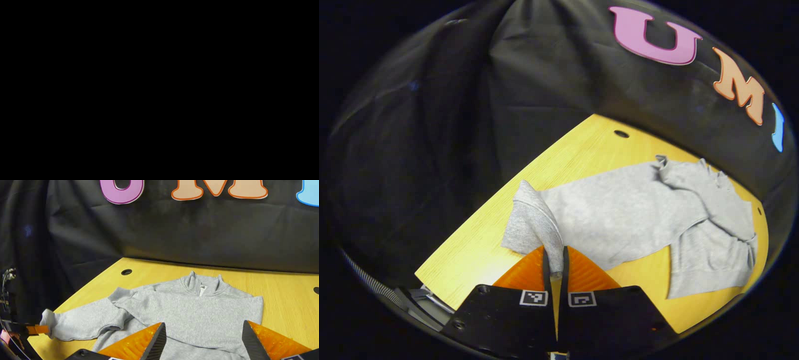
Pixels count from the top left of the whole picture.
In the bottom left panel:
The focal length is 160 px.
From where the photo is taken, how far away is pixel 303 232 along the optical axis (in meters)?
0.373

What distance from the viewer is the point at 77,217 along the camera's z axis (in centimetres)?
77.2

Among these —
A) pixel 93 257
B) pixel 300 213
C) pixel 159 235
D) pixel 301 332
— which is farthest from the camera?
pixel 93 257

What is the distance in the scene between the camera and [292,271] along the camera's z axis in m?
0.456

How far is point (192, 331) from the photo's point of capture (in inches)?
13.26

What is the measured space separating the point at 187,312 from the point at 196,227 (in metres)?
0.375

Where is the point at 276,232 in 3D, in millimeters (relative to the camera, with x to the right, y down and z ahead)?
(430, -161, 432)

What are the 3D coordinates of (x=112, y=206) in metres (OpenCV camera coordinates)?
(-0.250, -0.337, 0.668)

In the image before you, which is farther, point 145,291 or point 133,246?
point 133,246

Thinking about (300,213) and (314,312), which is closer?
(314,312)

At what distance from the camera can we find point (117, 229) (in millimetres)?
733

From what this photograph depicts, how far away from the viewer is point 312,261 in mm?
395

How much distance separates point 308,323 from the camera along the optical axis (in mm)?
250

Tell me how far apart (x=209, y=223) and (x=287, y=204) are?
330 mm

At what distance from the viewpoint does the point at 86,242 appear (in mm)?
843

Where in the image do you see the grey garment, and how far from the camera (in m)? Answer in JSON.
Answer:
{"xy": [193, 324], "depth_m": 0.354}

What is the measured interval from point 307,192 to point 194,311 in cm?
65.3

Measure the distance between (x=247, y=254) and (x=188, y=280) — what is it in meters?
0.262
